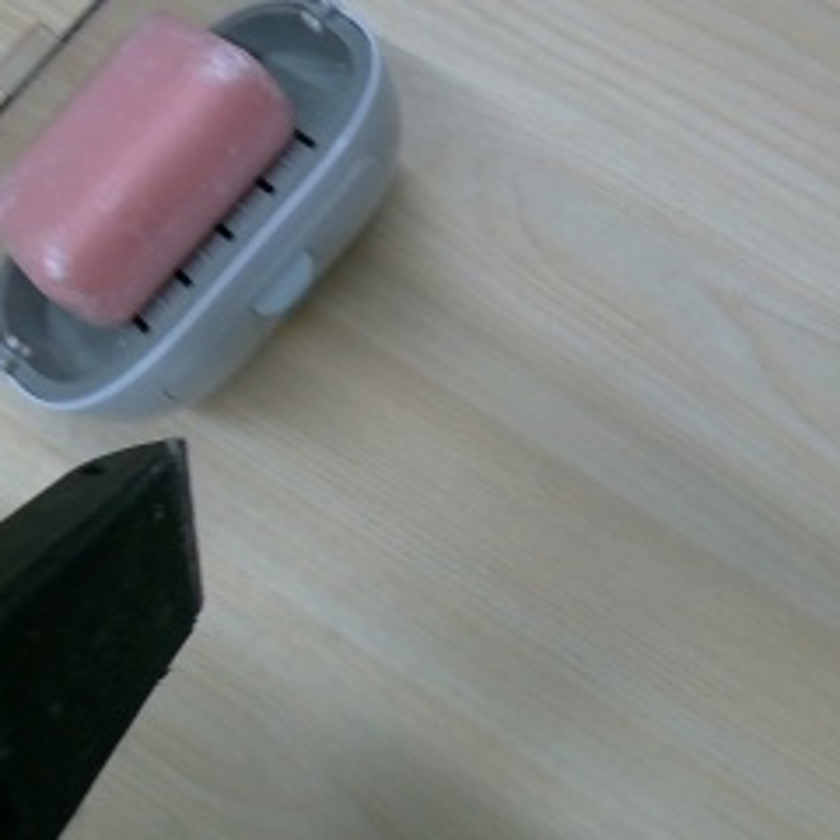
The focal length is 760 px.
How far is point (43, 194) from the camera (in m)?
0.191
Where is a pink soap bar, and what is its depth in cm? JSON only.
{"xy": [166, 134], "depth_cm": 18.7}
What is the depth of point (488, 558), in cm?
23.3
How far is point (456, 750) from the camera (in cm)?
22.9
